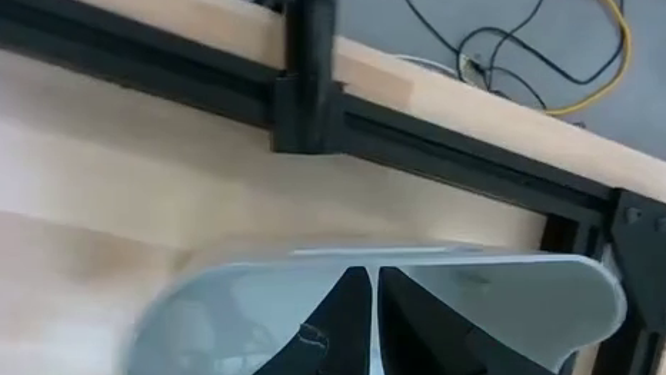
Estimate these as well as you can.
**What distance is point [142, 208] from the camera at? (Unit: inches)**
6.8

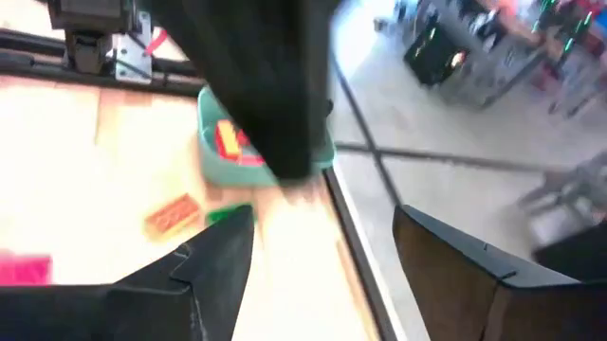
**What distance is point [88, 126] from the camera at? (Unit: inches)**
16.8

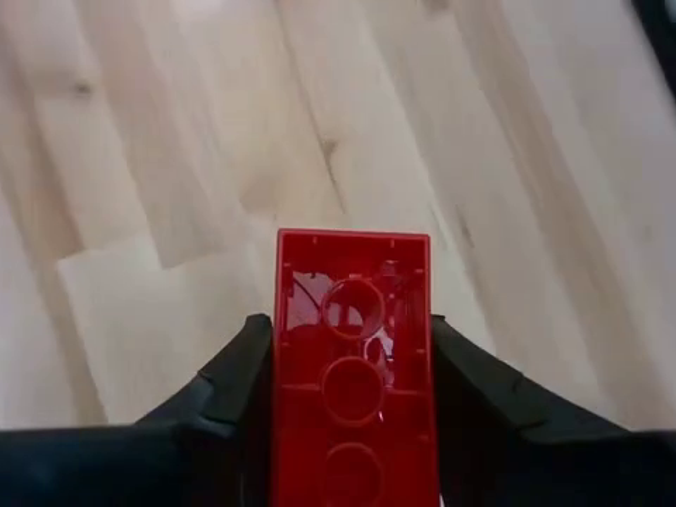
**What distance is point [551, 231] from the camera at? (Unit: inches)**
9.3

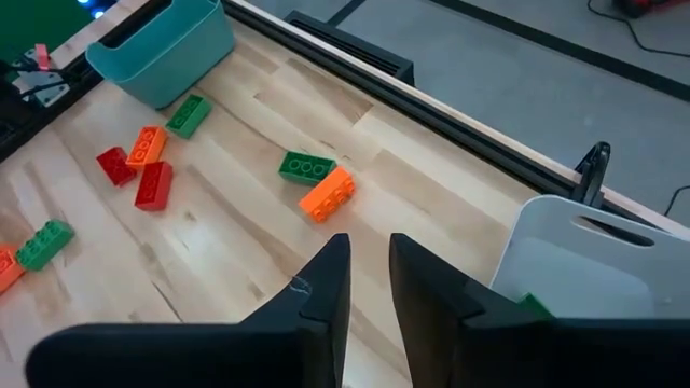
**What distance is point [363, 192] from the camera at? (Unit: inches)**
16.2

